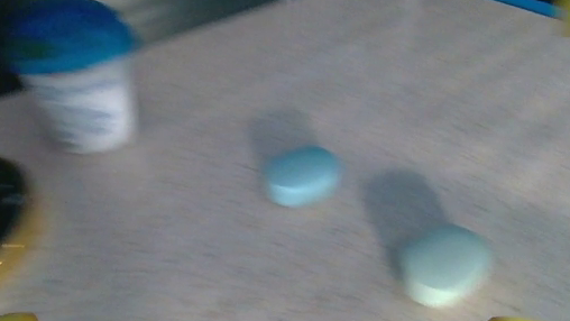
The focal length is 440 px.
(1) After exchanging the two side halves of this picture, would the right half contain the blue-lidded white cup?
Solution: Yes
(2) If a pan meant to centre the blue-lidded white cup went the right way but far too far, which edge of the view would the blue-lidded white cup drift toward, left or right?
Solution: Right
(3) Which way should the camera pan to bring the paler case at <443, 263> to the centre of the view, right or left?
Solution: Right
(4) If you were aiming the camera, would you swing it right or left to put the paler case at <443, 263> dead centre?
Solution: Right
